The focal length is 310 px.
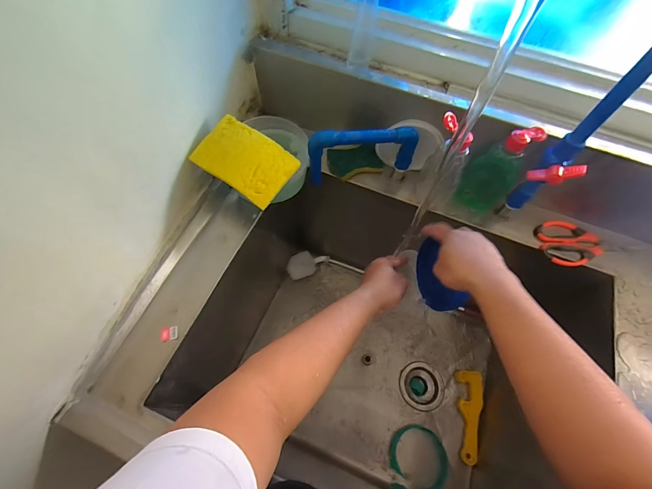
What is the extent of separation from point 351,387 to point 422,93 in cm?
66.5

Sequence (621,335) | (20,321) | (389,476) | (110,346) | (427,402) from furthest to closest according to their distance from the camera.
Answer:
(427,402)
(389,476)
(621,335)
(110,346)
(20,321)

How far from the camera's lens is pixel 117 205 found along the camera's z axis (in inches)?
15.55

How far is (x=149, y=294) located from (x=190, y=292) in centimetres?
6.3

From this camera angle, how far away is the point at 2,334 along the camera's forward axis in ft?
0.89

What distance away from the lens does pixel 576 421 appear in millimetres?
259

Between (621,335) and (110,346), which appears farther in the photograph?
(621,335)

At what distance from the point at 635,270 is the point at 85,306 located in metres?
0.83

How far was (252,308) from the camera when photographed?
823 mm

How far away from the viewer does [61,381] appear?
37.2 centimetres

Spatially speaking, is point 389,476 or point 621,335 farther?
point 389,476

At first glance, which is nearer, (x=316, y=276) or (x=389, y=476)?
(x=389, y=476)

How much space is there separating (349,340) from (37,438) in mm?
386

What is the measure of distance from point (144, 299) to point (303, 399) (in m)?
0.31

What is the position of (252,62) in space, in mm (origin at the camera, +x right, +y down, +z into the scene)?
(-136, -336, 568)

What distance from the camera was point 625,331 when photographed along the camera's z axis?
48.0 cm

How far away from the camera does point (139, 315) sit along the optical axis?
455 millimetres

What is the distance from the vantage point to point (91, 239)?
363 millimetres

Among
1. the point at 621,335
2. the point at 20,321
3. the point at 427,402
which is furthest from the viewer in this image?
the point at 427,402

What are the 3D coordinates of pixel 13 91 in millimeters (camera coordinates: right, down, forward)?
(-283, -138, 278)

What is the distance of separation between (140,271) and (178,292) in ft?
0.20

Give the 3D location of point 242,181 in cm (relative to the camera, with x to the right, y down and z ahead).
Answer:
(-12.5, -9.4, 45.7)

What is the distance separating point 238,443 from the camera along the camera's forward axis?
0.21 meters
